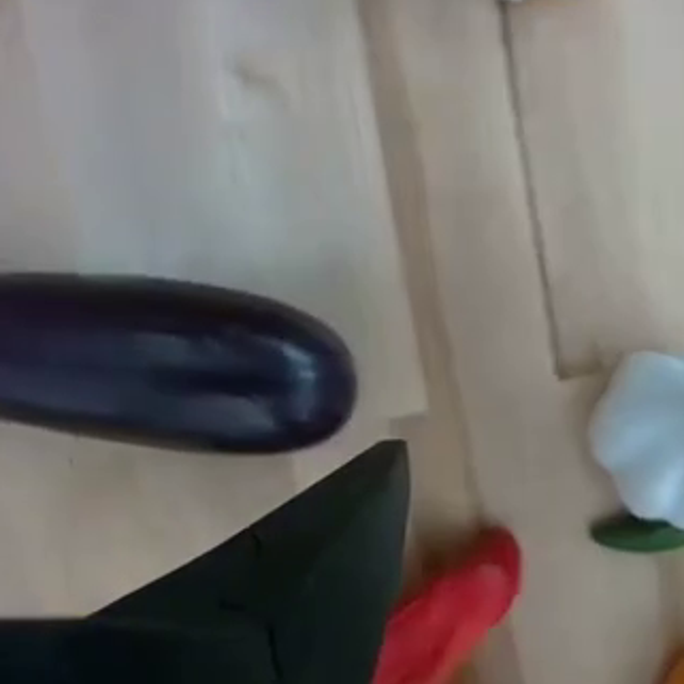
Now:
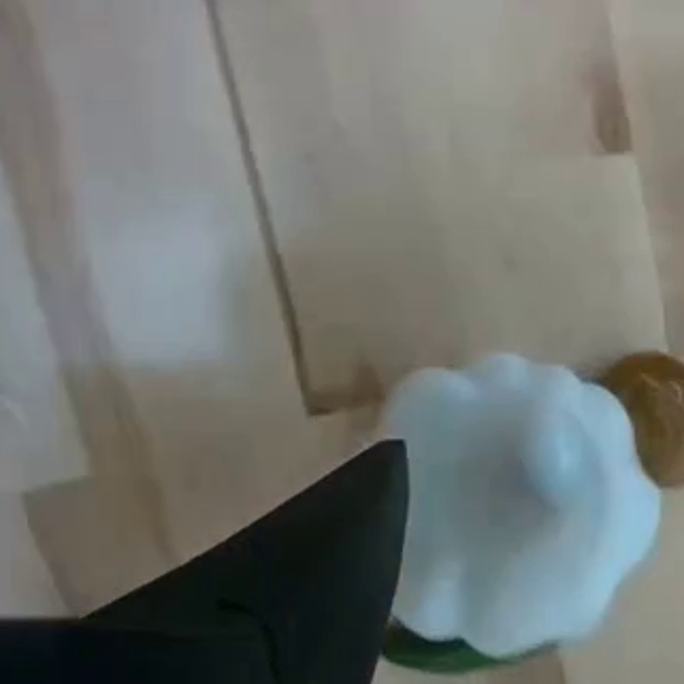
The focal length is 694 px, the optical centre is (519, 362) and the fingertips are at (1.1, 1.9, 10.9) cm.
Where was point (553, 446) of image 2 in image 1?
out of view
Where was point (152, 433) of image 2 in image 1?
[464, 389]
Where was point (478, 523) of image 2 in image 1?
out of view
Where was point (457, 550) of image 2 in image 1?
[680, 460]
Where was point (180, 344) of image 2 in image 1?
[486, 338]
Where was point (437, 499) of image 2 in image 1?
[668, 431]
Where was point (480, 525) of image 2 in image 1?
out of view
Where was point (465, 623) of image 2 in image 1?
[677, 507]
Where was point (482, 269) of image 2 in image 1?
[668, 291]
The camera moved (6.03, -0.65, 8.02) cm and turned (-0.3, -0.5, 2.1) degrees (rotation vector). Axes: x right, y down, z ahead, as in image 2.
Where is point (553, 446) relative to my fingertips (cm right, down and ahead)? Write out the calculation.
Same point in image 1: out of view, so can't triangulate
Depth: about 11.7 cm
Right of the camera = (x - centre x) * depth / focal length = (553 - 519) * 11.7 / 694 = 0.6 cm
Down from the camera = (y - centre y) * depth / focal length = (446 - 362) * 11.7 / 694 = 1.4 cm
Offset = (right, down, depth) - fingertips = (0.6, 1.4, 11.7) - (1.1, 1.9, 10.9) = (-0.5, -0.5, 0.8) cm
Between the fingers? maybe
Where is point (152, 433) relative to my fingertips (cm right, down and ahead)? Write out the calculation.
Same point in image 1: (464, 389)
Lens distortion: small
Corrected for the turn = (464, 389) rotated by (0.3, 0.5, -2.1) degrees = (471, 387)
Parallax in x = 471 - 152 = 319 px
Pixels from centre = 471 - 519 = -48 px
Depth = (focal length * move right - pixels from centre * move ahead) / parallax = (694 * 6.03 - (-48) * 8.02) / 319 = (4184.82 - (-384.96)) / 319 = 4569.78 / 319 = 14.3 cm
Right of the camera = (x - centre x) * depth / focal length = (152 - 519) * 14.3 / 694 = -7.6 cm
Down from the camera = (y - centre y) * depth / focal length = (433 - 362) * 14.3 / 694 = 1.5 cm
Offset = (right, down, depth) - fingertips = (-7.6, 1.5, 14.3) - (1.1, 1.9, 10.9) = (-8.7, -0.4, 3.4) cm
Between the fingers? no
